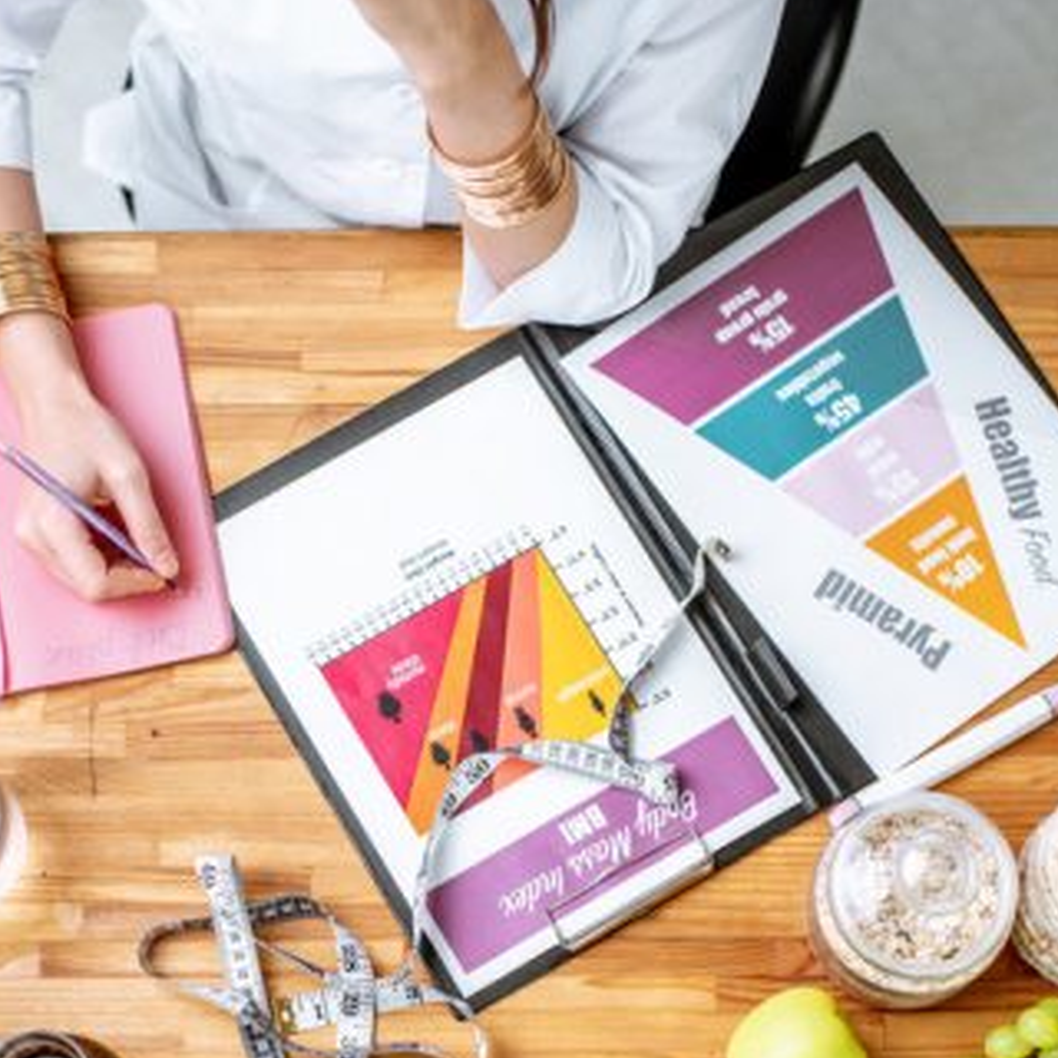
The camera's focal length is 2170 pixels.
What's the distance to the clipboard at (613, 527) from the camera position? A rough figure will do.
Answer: Looks like 125 centimetres.
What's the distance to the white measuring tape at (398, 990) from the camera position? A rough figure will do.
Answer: Looks like 120 centimetres.
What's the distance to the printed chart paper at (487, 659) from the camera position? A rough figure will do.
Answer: Looks like 124 centimetres.
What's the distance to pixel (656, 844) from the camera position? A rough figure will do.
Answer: Looks like 122 centimetres.
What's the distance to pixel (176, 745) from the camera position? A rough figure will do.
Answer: Looks like 123 centimetres.
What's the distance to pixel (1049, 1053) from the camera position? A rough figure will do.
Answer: Looks like 116 centimetres.
